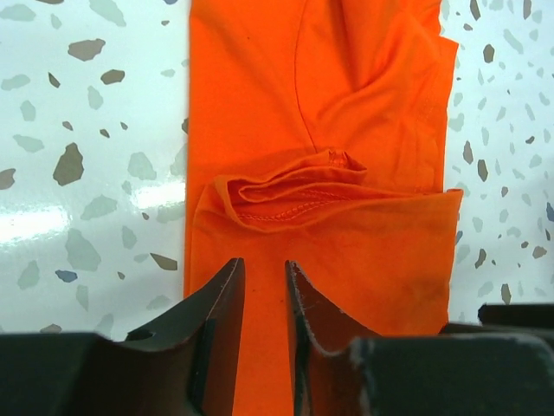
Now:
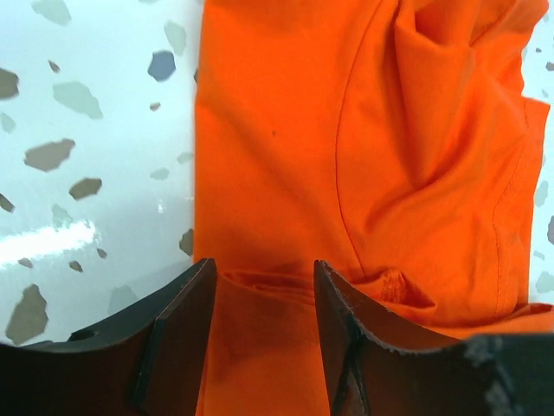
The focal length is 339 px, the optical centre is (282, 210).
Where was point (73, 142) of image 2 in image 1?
[103, 42]
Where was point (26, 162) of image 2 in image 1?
[69, 52]
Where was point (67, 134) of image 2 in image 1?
[100, 36]
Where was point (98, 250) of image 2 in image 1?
[121, 123]
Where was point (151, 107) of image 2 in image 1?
[162, 23]
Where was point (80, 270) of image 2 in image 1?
[108, 137]
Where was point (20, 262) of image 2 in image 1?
[63, 124]
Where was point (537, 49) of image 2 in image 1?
[457, 13]
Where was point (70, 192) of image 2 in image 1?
[101, 78]
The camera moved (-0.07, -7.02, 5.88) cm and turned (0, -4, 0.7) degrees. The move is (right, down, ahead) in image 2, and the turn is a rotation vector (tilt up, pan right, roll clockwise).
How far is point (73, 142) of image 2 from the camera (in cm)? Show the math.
In image 1: (103, 42)
Lens distortion: small
Without the rotation = (103, 42) rotated by (0, 4, -0.7) degrees = (130, 50)
Parallax in y = 50 - 142 = -92 px
Pixels from centre = 50 - 210 = -160 px
Depth = (focal length × move down - pixels from centre × move ahead) / parallax = (339 × (-7.02) - (-160) × 5.88) / (-92) = (-2379.78 - (-940.8)) / (-92) = -1438.98 / (-92) = 15.6 cm
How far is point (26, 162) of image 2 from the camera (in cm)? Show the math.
In image 1: (69, 52)
Lens distortion: small
Without the rotation = (69, 52) rotated by (0, 4, -0.7) degrees = (99, 61)
Parallax in y = 61 - 162 = -101 px
Pixels from centre = 61 - 210 = -149 px
Depth = (focal length × move down - pixels from centre × move ahead) / parallax = (339 × (-7.02) - (-149) × 5.88) / (-101) = (-2379.78 - (-876.12)) / (-101) = -1503.66 / (-101) = 14.9 cm
